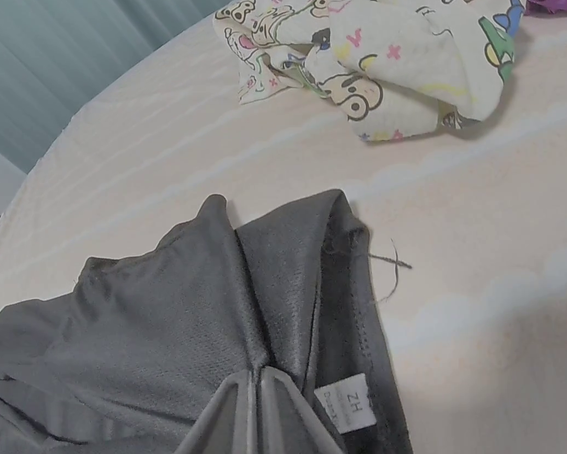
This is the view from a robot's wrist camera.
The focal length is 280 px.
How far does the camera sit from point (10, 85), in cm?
About 119.6 centimetres
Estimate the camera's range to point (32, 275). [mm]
About 304 millimetres
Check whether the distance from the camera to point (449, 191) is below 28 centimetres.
Yes
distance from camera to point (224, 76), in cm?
About 35.2 centimetres
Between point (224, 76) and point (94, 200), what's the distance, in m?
About 0.242 metres
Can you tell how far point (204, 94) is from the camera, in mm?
About 346 millimetres
